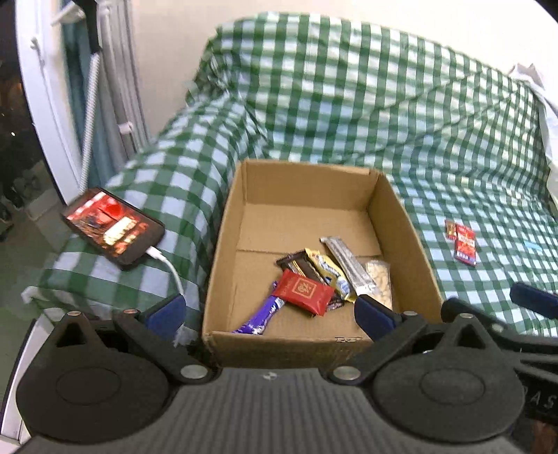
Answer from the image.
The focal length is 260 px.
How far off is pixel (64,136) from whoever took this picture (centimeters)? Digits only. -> 70.6
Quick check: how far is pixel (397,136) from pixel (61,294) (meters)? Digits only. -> 0.822
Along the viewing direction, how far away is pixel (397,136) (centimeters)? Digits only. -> 65.2
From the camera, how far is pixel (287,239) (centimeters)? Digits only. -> 46.6
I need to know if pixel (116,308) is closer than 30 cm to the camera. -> Yes.
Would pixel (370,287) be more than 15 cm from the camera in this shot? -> Yes.
